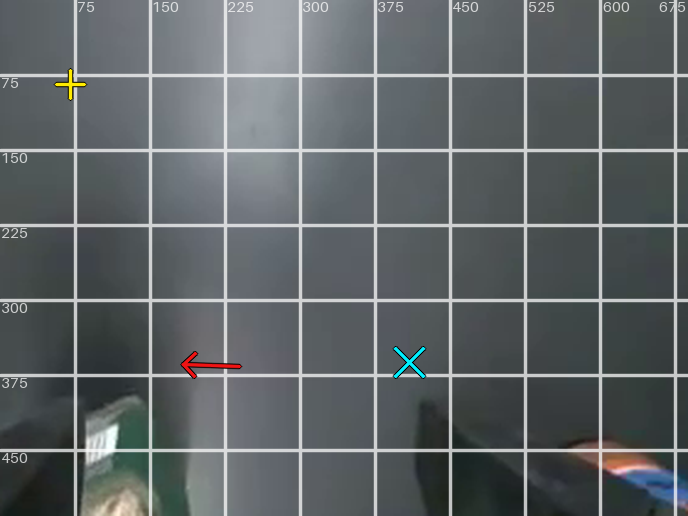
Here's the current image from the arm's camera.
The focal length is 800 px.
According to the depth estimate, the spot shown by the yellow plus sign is 0.233 metres from the camera.
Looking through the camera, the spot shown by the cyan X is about 0.271 metres away.
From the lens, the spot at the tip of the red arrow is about 0.253 metres away.
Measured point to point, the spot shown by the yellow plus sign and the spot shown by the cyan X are 0.140 metres apart.
